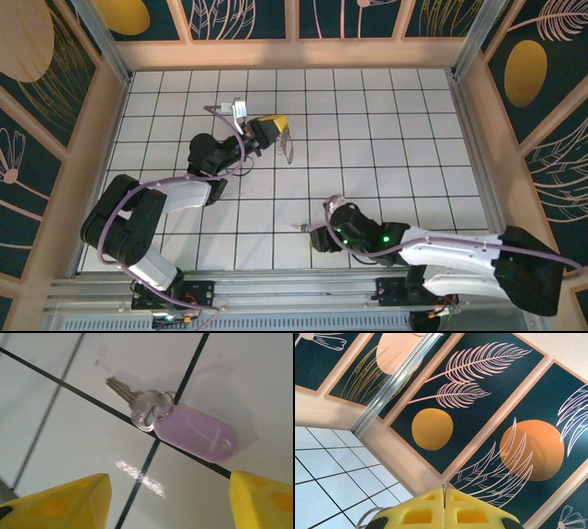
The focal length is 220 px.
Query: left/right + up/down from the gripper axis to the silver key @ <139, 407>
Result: Left: 19 millimeters, up: 8 millimeters.
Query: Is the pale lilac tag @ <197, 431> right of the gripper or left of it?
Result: Right.
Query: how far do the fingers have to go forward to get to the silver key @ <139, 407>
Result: 56 millimeters.
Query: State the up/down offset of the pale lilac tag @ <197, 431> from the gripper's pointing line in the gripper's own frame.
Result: Up: 4 millimeters.
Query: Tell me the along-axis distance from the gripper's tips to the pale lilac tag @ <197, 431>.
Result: 33 millimeters.
